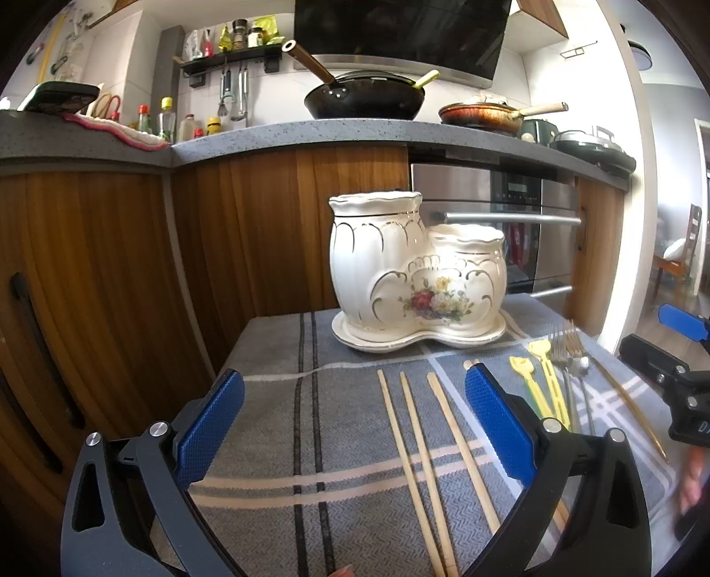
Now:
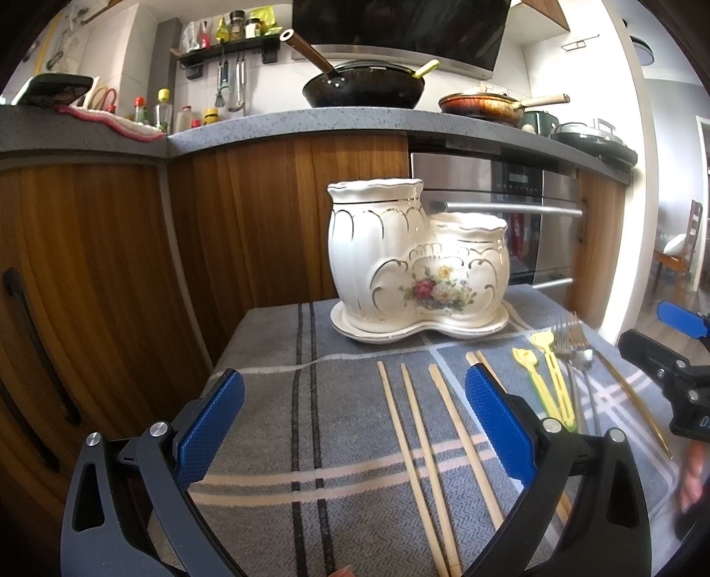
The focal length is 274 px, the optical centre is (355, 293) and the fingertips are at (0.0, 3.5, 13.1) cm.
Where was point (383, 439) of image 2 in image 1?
[383, 445]
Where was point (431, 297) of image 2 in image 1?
[429, 307]
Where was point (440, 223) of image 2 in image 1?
[438, 235]
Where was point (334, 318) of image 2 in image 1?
[335, 327]
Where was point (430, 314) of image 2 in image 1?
[428, 324]
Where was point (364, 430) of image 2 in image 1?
[364, 436]
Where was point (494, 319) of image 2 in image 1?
[491, 328]
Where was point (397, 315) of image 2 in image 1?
[396, 325]
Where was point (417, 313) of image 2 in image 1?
[416, 323]
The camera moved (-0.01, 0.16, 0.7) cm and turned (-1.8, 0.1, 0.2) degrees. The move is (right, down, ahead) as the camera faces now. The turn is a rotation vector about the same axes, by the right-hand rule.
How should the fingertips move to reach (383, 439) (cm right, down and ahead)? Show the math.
Match in image 1: (383, 445)
Lens distortion: too large to triangulate
Depth: about 16.2 cm
Right of the camera: about 1.9 cm
Down from the camera: about 9.7 cm
From the fingertips = (right, down, depth) - fingertips = (1.9, 9.7, 16.2) - (0.0, 3.5, 13.1) = (1.9, 6.2, 3.1) cm
Is that point where the fingertips would close? no
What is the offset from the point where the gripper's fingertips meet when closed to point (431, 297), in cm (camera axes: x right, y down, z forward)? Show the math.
Match in image 1: (429, 307)
Lens distortion: small
With the camera's turn undone = (429, 307) rotated by (1.8, -0.1, -0.2) degrees = (428, 298)
Parallax in x = 428 - 431 = -3 px, too small to triangulate
Depth: about 23.5 cm
Right of the camera = (x - centre x) * depth / focal length = (431 - 355) * 23.5 / 274 = 6.5 cm
Down from the camera = (y - centre y) * depth / focal length = (297 - 293) * 23.5 / 274 = 0.3 cm
From the fingertips = (right, down, depth) - fingertips = (6.5, 0.3, 23.5) - (0.0, 3.5, 13.1) = (6.5, -3.2, 10.4) cm
Is that point where the fingertips would close? no
